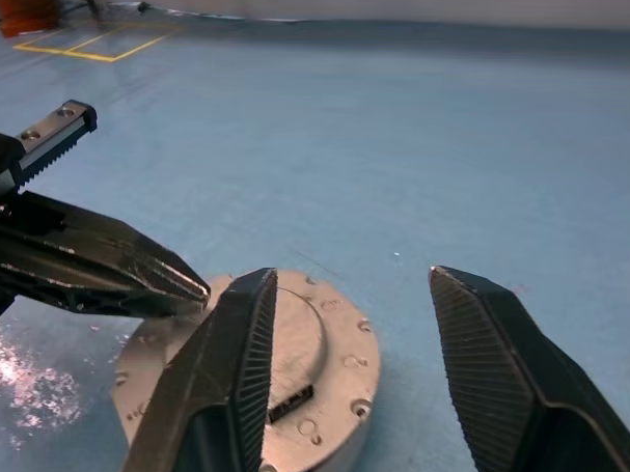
Input: Where along the depth axis is the spot at (268, 233), counting from the camera (m)? Roughly is fine.
Output: 0.27 m or so.
Input: how far away is the spot at (347, 340) from the camera in this shot
Give it in m. Roughly is fine.
Output: Roughly 0.15 m from the viewpoint.
Input: Check which of the spot at (162, 196) and the spot at (398, 223) is farther from the camera.
Output: The spot at (162, 196) is farther.
Input: Estimate the distance from the camera to the spot at (353, 113). Give it in m. Roughly is fine.
Output: 0.38 m, roughly.
Input: how far away is the spot at (162, 196) from the spot at (398, 223)
Give it in m. Roughly is fine.
Output: Around 0.18 m.
Input: What is the distance between the camera and the spot at (377, 90) (m)? Roughly is fine.
Output: 0.41 m, roughly.
Input: What's the depth to the spot at (498, 348) (m)? Roughly is fine.
Output: Depth: 0.07 m.
